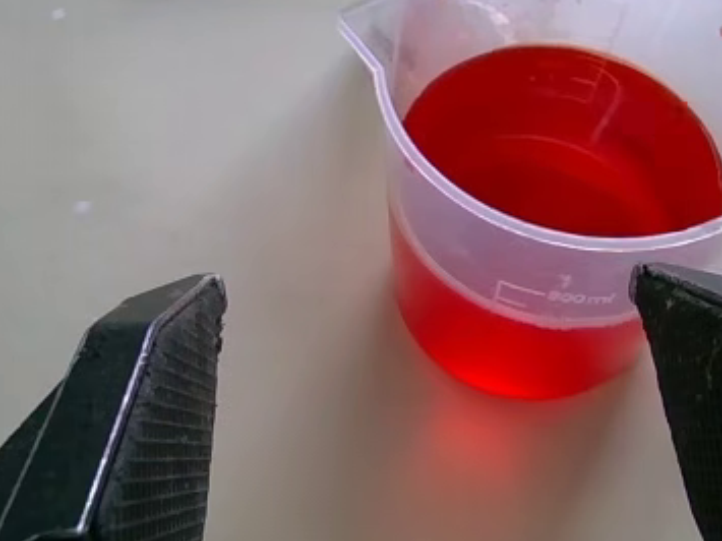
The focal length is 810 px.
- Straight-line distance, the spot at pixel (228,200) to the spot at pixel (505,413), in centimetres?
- approx 11.8 centimetres
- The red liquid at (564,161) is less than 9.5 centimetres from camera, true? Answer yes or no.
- No
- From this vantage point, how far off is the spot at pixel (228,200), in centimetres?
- It's about 28.0 centimetres away.
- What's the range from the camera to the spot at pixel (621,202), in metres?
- 0.231 metres.
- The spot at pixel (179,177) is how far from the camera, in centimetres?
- Depth: 28.5 centimetres.
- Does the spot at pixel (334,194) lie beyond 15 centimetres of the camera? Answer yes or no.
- Yes
